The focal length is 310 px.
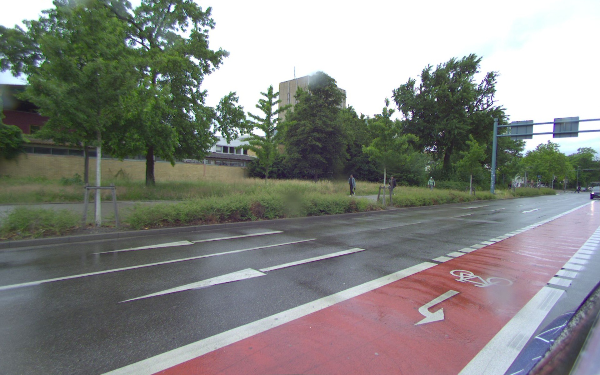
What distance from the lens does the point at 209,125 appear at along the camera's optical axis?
2140 cm

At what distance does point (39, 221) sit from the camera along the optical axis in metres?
7.29

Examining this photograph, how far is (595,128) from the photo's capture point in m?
26.5

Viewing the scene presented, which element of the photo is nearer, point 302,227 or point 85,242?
point 85,242

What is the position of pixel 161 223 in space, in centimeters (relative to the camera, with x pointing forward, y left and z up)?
(902, 391, -111)

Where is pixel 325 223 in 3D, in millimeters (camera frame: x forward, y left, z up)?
(13191, -1238, -1612)

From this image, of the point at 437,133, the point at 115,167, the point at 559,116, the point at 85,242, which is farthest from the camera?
the point at 437,133

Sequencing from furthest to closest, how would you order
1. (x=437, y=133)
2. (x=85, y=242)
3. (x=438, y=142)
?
(x=438, y=142)
(x=437, y=133)
(x=85, y=242)

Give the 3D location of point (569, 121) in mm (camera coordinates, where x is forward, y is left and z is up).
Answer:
(27801, -24555, 5380)

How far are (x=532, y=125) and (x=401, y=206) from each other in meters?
21.2

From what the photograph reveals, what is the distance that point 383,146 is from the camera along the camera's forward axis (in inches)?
712

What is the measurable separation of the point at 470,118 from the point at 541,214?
1066 inches

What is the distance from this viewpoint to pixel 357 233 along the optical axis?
30.2 feet

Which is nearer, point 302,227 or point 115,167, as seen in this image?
point 302,227

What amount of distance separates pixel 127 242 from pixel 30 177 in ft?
59.0

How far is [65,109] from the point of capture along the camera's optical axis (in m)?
7.19

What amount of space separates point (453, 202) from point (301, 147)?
13.7 meters

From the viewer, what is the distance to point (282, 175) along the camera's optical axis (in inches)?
1446

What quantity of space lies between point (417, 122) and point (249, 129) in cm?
2941

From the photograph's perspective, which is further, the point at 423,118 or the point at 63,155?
the point at 423,118

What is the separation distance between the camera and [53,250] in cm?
673

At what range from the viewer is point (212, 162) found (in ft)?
108

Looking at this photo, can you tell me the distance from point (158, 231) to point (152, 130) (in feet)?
23.8
